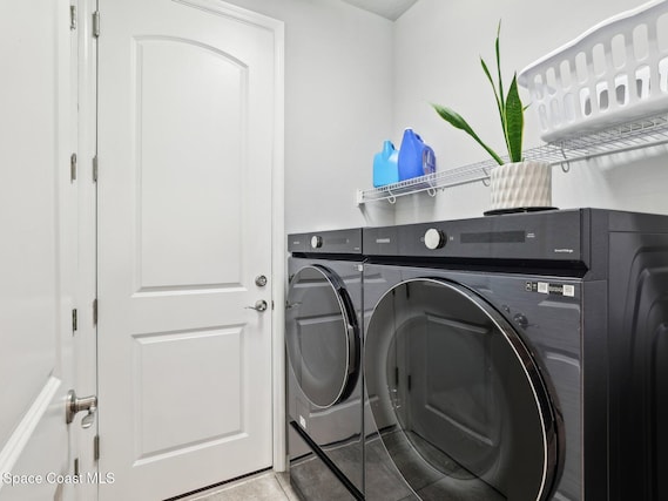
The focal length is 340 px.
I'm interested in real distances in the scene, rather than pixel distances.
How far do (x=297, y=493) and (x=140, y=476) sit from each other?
0.74 m

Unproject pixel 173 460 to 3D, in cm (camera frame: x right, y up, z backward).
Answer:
(-78, -101, -163)

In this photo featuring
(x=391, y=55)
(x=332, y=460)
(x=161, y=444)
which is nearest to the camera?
(x=332, y=460)

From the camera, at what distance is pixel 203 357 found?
5.59ft

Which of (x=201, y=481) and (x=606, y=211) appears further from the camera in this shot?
(x=201, y=481)

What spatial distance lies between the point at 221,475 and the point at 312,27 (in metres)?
2.54

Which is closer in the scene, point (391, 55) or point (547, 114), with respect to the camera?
point (547, 114)

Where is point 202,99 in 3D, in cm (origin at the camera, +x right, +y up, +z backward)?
(-67, 77, -171)

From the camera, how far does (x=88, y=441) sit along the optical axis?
4.78ft

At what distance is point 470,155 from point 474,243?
115 cm

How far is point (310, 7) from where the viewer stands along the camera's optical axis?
79.4 inches

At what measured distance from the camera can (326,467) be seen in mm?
1396

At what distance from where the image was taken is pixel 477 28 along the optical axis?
1.71 m

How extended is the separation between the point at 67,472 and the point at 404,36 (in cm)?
258

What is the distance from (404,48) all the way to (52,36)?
2.08 metres

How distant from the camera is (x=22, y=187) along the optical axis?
0.46 meters

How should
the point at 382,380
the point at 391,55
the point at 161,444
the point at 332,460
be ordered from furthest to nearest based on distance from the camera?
the point at 391,55, the point at 161,444, the point at 332,460, the point at 382,380

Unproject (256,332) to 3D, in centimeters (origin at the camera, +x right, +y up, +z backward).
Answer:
(-42, -45, -184)

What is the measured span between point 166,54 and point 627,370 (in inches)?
80.6

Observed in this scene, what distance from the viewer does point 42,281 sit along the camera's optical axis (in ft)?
1.81

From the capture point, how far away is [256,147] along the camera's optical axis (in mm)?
1852

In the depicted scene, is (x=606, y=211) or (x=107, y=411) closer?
(x=606, y=211)

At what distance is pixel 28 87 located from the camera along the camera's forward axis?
477 millimetres
